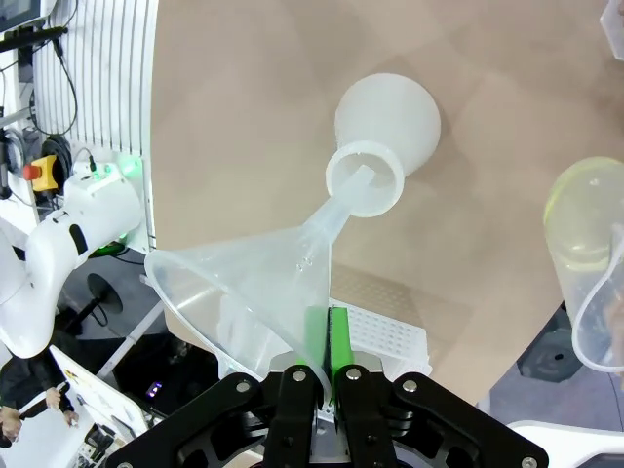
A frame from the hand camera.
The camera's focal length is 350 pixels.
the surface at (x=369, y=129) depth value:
216 mm
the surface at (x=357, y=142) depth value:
204 mm
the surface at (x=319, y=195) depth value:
408 mm
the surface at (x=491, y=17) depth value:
253 mm
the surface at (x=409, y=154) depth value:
243 mm
